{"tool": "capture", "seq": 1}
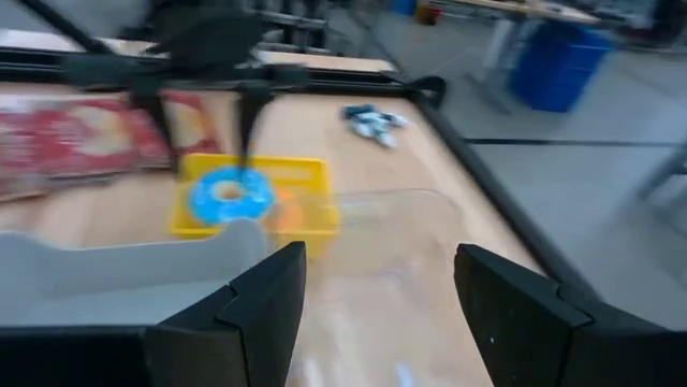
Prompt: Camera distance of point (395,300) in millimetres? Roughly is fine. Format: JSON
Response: {"result_mm": 351}

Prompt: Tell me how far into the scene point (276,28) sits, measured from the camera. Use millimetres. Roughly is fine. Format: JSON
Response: {"result_mm": 2022}

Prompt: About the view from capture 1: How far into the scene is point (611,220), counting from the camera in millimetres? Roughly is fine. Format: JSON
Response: {"result_mm": 1964}

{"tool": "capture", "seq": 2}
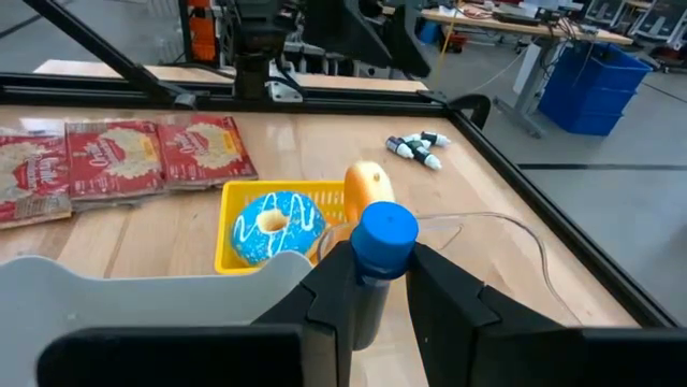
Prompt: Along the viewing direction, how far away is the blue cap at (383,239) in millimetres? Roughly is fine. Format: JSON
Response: {"result_mm": 88}

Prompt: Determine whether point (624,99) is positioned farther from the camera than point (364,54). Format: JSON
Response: {"result": true}

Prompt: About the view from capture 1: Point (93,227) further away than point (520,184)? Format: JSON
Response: {"result": false}

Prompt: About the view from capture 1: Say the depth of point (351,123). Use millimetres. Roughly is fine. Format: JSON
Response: {"result_mm": 575}

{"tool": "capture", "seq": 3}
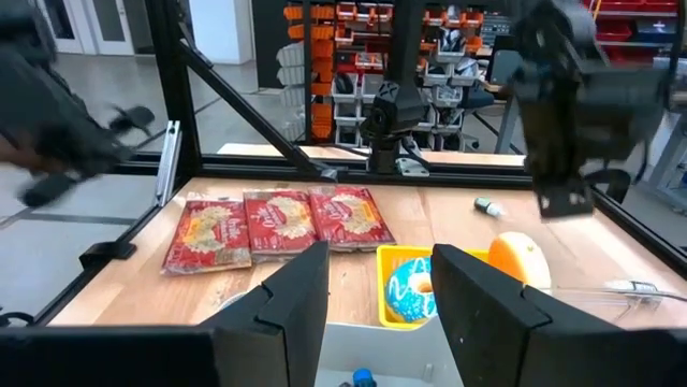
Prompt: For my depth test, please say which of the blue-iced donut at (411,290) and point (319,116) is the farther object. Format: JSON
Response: {"result": "point (319,116)"}

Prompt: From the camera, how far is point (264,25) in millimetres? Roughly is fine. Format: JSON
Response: {"result_mm": 3593}

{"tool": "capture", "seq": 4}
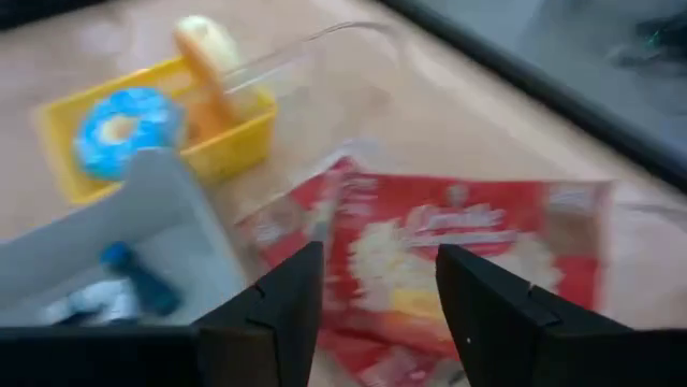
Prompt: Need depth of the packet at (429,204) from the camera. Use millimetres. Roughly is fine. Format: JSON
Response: {"result_mm": 213}

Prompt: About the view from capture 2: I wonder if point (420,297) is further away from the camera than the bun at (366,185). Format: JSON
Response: {"result": false}

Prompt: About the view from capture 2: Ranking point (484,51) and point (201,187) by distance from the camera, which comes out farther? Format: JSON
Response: {"result": "point (484,51)"}

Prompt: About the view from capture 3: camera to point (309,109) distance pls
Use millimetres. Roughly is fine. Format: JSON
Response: {"result_mm": 2546}

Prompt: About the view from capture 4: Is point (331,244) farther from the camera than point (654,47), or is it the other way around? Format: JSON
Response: {"result": "point (654,47)"}

